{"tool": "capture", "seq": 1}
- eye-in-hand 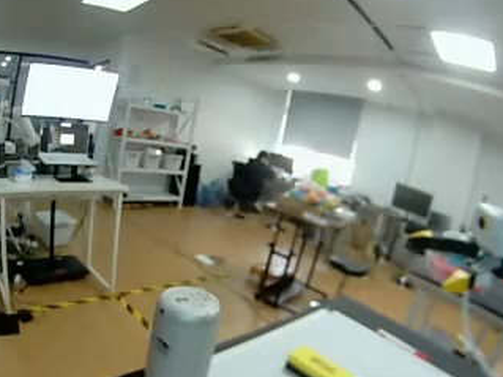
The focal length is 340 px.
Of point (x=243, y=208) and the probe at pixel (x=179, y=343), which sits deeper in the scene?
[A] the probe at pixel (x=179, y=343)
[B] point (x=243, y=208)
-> B
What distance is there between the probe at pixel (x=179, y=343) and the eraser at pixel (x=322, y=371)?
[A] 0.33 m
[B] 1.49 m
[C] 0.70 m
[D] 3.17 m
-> A
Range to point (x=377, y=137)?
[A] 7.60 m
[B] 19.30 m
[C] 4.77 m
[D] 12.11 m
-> C
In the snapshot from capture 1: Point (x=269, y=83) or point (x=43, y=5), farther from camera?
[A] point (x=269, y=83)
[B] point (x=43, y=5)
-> A
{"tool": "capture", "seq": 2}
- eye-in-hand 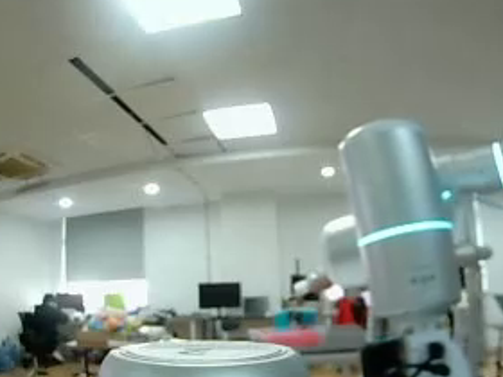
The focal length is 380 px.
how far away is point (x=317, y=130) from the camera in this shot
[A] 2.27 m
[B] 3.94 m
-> B
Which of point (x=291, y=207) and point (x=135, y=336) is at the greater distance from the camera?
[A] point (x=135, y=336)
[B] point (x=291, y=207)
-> B
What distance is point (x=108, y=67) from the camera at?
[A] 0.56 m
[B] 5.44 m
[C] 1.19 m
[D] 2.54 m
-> D
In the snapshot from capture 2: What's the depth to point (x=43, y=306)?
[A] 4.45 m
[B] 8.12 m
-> A
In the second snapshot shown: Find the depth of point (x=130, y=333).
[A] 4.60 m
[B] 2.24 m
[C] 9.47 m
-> B
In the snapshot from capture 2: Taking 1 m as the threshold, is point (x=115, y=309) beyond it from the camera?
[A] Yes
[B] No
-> A
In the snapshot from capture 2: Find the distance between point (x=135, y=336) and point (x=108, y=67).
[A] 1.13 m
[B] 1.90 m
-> B
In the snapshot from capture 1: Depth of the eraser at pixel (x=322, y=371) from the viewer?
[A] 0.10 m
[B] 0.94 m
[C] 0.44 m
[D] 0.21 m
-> C
